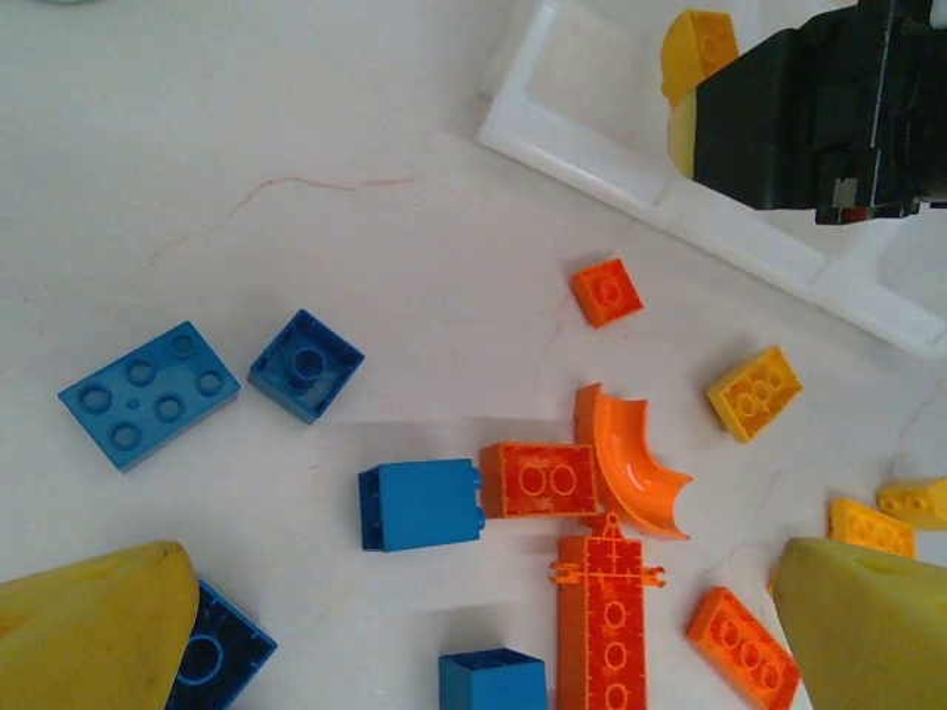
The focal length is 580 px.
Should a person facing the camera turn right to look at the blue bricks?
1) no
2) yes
2
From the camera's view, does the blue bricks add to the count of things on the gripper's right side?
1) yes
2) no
2
